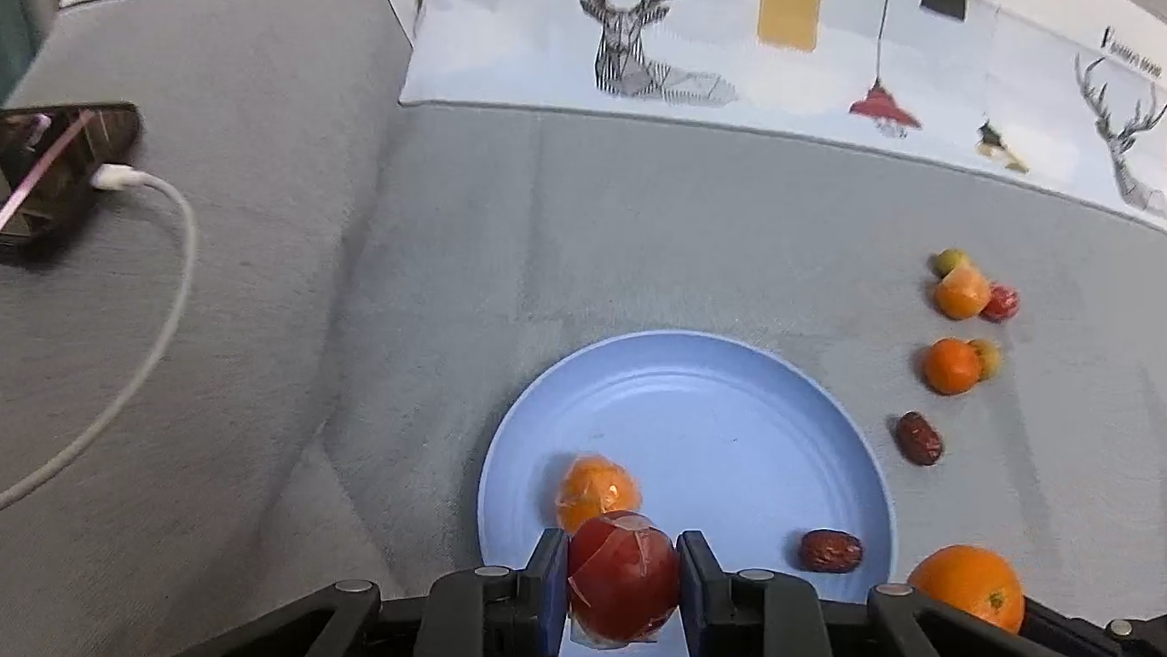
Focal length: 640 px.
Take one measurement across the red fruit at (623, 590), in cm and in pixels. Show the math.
Actual size ≈ 3.2 cm
Endpoints: (623, 508), (623, 647)
Size in the image = 647 − 508 = 139 px
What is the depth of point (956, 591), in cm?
14.9
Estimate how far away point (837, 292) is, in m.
0.408
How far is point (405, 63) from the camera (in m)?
0.373
